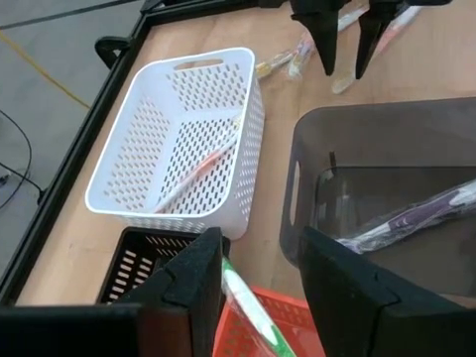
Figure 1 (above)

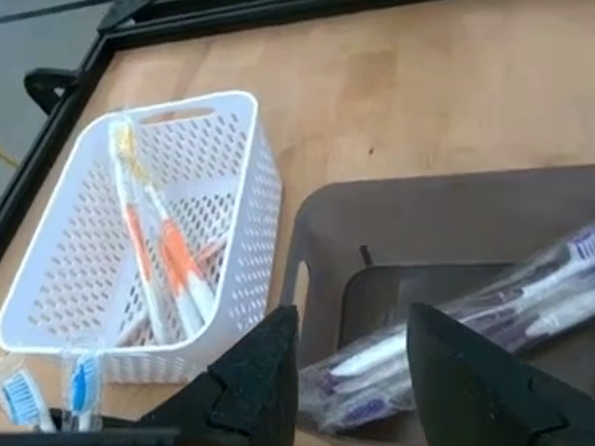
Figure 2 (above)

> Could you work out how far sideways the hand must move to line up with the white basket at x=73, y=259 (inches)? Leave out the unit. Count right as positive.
-7.0
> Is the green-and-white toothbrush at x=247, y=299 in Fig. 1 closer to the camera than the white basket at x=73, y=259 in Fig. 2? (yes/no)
Yes
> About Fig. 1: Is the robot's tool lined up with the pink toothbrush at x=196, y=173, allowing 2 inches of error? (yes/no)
No
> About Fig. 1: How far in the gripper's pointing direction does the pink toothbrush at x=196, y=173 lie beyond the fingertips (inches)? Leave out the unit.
9.9
